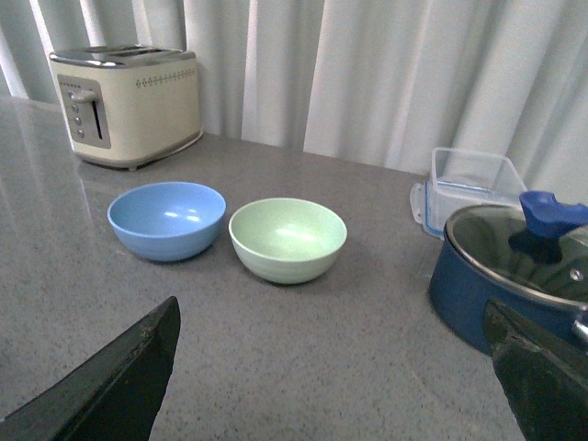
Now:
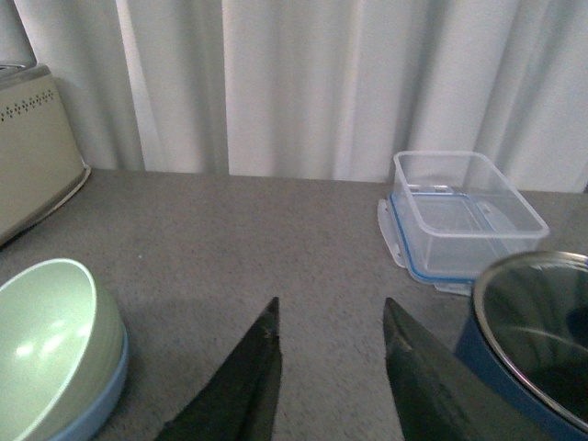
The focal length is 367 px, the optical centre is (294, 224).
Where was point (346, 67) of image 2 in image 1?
[407, 77]
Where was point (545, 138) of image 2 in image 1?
[570, 155]
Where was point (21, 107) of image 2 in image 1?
[172, 76]
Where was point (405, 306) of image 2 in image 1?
[413, 245]
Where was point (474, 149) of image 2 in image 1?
[506, 157]
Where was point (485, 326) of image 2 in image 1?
[448, 226]
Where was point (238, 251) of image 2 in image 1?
[300, 195]
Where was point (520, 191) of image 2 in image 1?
hidden
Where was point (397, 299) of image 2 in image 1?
[408, 241]
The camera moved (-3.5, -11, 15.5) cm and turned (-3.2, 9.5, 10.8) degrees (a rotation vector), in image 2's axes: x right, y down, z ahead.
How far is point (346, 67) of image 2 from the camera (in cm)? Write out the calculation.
Match in image 1: (407, 77)
Lens distortion: small
Corrected for the turn = (407, 77) rotated by (3.2, -9.5, -10.8) degrees = (315, 45)
Shift in x = 315 − 346 = -31 px
Pixels from centre = 315 − 294 = 21 px
Depth = (focal length × move right − pixels from centre × move ahead) ÷ shift = (367 × (-3.5) − 21 × 15.5) ÷ (-31) = (-1284.5 − 325.5) ÷ (-31) = -1610 ÷ (-31) = 51.9 cm
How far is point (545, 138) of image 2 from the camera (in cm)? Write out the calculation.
Match in image 1: (570, 155)
Lens distortion: small
Corrected for the turn = (570, 155) rotated by (3.2, -9.5, -10.8) degrees = (471, 100)
Shift in x = 471 − 545 = -74 px
Pixels from centre = 471 − 294 = 177 px
Depth = (focal length × move right − pixels from centre × move ahead) ÷ shift = (367 × (-3.5) − 177 × 15.5) ÷ (-74) = (-1284.5 − 2743.5) ÷ (-74) = -4028 ÷ (-74) = 54.4 cm
